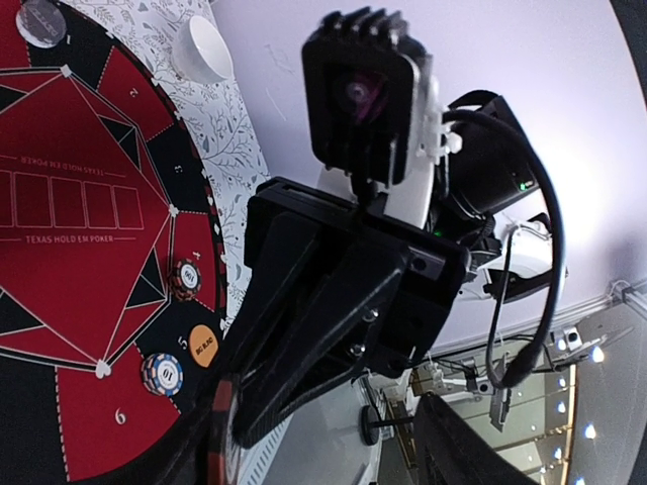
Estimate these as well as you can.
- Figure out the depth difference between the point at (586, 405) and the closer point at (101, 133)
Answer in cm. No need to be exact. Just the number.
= 283
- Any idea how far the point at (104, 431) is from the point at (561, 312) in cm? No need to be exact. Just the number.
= 90
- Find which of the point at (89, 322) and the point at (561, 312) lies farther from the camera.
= point at (561, 312)
